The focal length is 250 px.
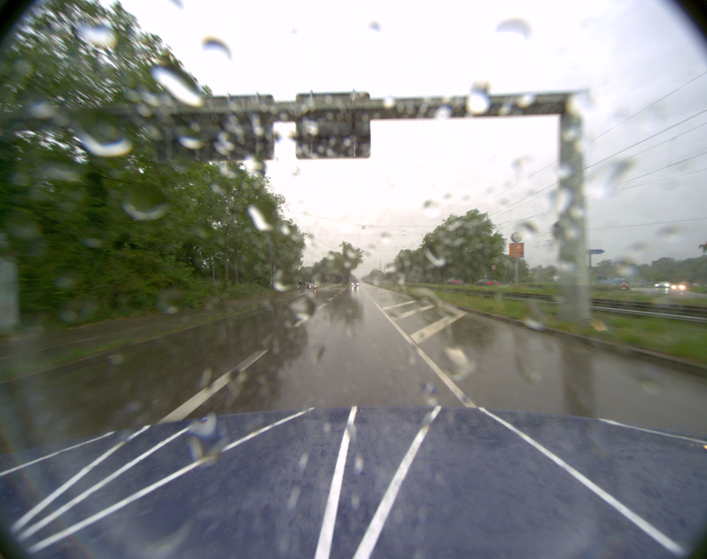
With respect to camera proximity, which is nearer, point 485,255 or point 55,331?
point 55,331

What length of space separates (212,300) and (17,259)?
394 inches

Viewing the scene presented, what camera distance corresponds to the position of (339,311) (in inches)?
524

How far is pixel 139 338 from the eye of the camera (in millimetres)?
7553

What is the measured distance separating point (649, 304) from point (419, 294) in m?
12.3

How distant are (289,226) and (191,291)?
3187 cm

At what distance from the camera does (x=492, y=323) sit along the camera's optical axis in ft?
28.4

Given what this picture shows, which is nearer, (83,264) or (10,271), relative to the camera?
(10,271)

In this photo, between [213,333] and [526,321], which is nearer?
[526,321]

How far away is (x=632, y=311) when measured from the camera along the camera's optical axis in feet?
37.1

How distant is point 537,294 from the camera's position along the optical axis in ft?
63.3

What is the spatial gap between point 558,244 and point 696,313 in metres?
8.48

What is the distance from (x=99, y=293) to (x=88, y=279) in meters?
0.66

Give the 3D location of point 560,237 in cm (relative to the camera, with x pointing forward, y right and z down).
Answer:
(682, 565, -123)

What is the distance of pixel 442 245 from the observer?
64460mm

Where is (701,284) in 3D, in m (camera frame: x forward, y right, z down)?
(35.02, 48.98, 0.35)

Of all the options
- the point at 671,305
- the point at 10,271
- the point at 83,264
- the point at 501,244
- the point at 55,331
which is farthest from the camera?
the point at 501,244

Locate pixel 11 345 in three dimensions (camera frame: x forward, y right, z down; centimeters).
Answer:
(674, -934, 171)

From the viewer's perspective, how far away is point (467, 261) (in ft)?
217

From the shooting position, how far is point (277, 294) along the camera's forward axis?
3026 cm

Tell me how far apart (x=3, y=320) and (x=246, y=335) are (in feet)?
21.1

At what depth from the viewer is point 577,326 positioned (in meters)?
6.32

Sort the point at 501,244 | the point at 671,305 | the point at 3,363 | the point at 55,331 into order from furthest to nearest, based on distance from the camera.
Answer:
the point at 501,244, the point at 671,305, the point at 55,331, the point at 3,363
